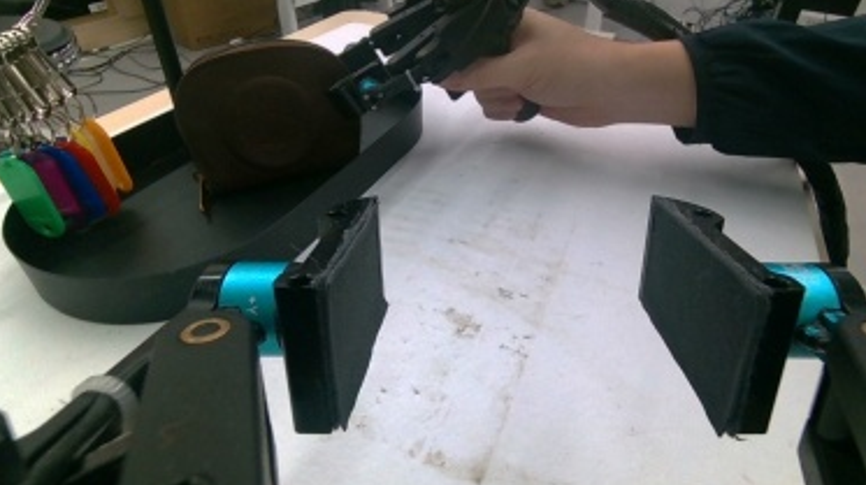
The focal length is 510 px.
* **the brown pouch at pixel 265,131 width:** 9 centimeters.
* **the brown pouch at pixel 265,131 observed depth:** 31 centimeters.
